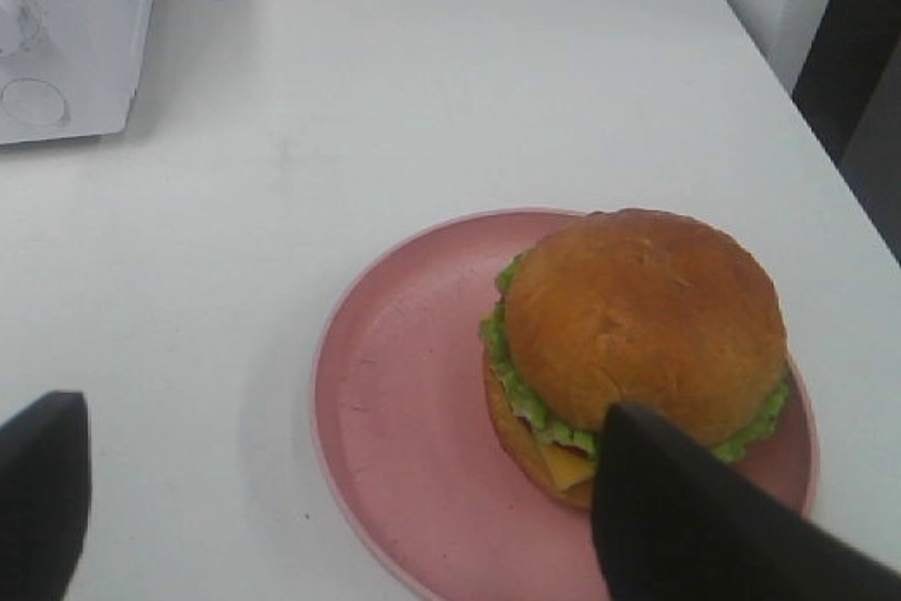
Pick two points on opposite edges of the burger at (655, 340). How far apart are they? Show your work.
Physical size ≈ 11.5 cm
Endpoints: (487, 393), (778, 303)
Size in pixels = √((778 − 487)² + (393 − 303)²) = 305 px
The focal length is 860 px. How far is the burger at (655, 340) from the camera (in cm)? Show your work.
Depth = focal length × physical size / size in pixels = 860 × 11.5 / 305 = 32.4 cm
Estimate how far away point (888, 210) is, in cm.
114.5
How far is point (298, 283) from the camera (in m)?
0.459
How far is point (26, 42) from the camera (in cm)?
47.3
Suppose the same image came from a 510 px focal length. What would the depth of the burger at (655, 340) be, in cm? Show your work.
Depth = focal length × physical size / size in pixels = 510 × 11.5 / 305 = 19.2 cm
